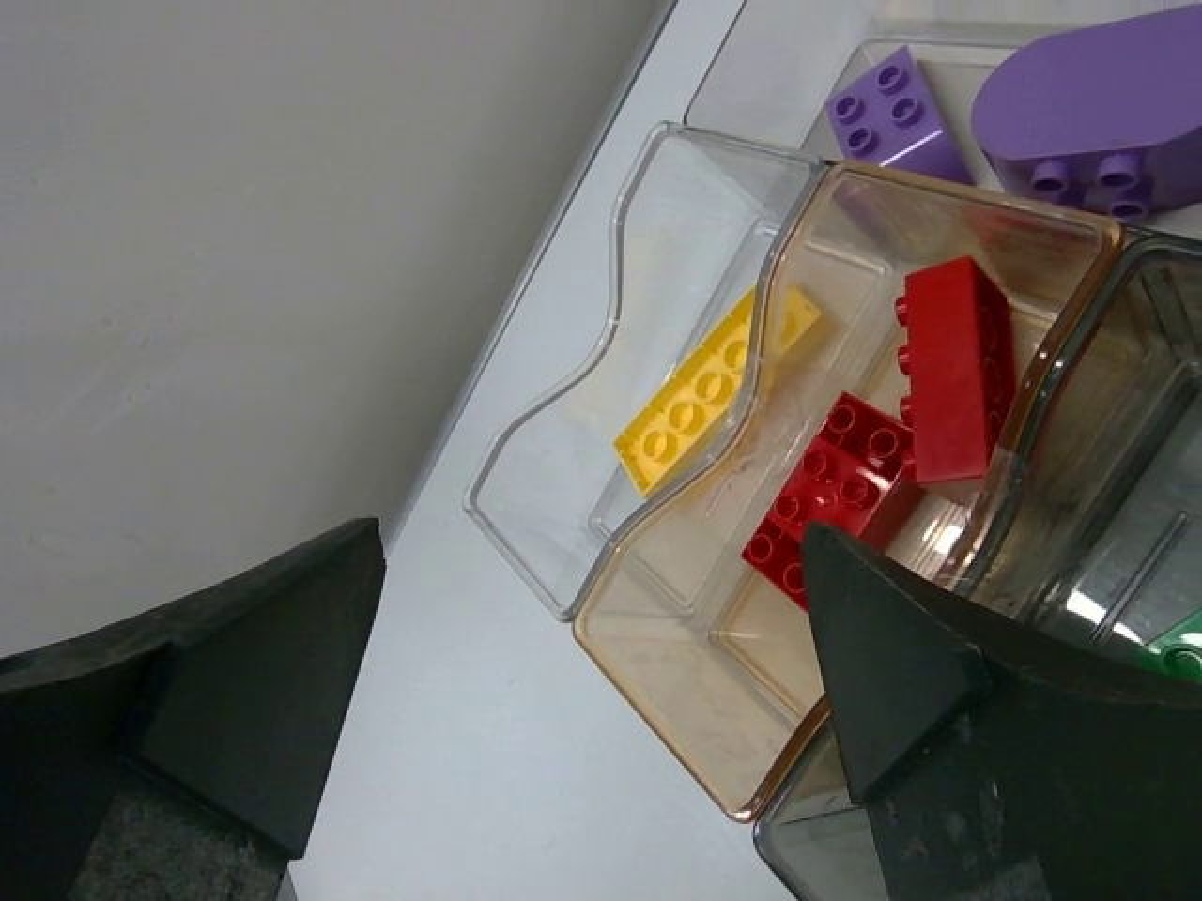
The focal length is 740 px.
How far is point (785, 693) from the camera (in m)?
0.242
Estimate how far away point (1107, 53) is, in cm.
19.1
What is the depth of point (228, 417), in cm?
40.0
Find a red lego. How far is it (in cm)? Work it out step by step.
Location: (953, 314)
Edges: (902, 372), (1013, 368)
Apparent size = √((1013 − 902)² + (372 − 368)²) = 111 px
True size ≈ 3.0 cm
Depth = focal length × true size / apparent size = 740 × 3.0 / 111 = 20.0 cm
